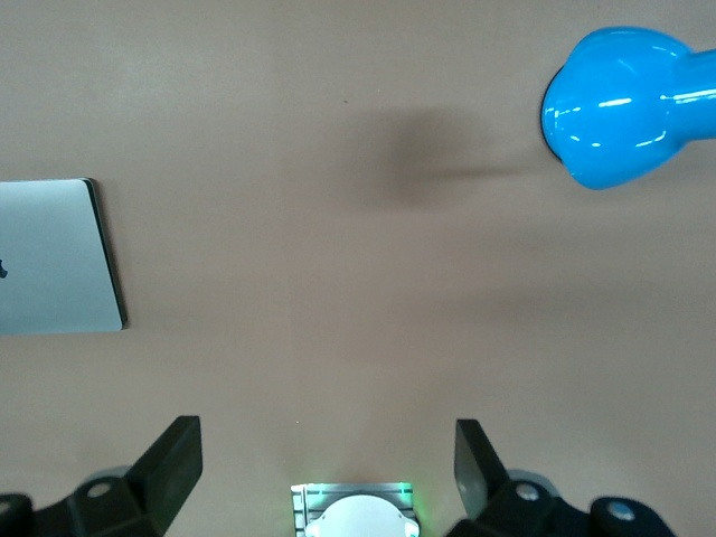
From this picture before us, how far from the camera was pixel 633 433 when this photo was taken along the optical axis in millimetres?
680

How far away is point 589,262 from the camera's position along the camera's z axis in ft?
1.957

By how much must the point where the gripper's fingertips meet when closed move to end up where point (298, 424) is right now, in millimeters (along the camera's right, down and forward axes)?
(-86, 179, 504)

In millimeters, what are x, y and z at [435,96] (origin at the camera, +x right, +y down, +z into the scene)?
(92, -214, 532)

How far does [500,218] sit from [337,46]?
0.299m

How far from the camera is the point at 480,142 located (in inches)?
21.61

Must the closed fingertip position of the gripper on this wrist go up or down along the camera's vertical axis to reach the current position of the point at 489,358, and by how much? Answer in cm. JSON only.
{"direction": "down", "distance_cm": 7.1}

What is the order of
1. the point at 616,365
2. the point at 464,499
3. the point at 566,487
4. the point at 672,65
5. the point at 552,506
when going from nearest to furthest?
the point at 552,506
the point at 464,499
the point at 672,65
the point at 616,365
the point at 566,487

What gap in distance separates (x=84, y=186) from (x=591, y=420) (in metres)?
0.800

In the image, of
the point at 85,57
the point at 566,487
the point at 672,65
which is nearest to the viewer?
the point at 672,65

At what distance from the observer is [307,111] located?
0.535 metres

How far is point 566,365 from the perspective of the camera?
25.32 inches

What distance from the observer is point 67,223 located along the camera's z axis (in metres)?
0.561

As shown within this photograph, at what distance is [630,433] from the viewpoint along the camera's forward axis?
0.680 metres

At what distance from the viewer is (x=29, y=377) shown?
0.637 metres

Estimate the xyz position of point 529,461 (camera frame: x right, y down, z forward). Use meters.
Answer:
(0.273, 0.309, 0.694)

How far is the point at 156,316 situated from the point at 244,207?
0.676 feet

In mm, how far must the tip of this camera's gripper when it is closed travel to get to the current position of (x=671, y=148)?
296

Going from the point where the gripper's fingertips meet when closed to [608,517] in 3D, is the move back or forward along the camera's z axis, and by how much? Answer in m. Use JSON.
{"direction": "back", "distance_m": 0.070}

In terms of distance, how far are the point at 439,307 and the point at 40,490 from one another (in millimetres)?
707

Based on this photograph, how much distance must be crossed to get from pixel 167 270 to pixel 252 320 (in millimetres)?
134

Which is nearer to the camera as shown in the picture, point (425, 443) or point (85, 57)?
point (85, 57)

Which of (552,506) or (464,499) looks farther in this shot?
(464,499)

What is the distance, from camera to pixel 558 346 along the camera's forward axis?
633 millimetres

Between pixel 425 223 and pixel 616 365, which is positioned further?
pixel 616 365

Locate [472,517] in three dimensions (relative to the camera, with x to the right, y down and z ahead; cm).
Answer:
(3.1, 6.8, 11.9)

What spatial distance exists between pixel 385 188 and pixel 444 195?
0.078 m
